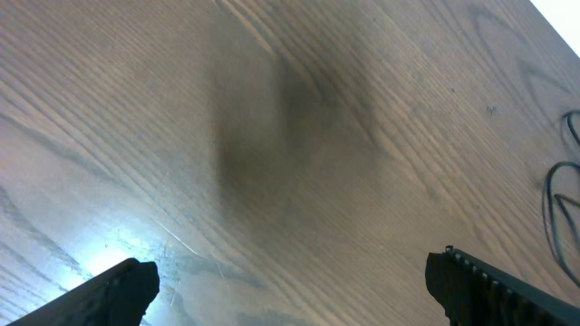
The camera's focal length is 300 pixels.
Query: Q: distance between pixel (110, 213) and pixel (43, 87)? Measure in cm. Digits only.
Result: 11.5
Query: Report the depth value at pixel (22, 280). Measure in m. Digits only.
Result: 0.220
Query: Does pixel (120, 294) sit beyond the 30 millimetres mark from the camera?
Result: yes
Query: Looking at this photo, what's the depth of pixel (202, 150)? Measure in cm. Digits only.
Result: 26.7
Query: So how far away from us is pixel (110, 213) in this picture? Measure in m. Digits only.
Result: 0.241
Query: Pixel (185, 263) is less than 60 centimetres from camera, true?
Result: yes
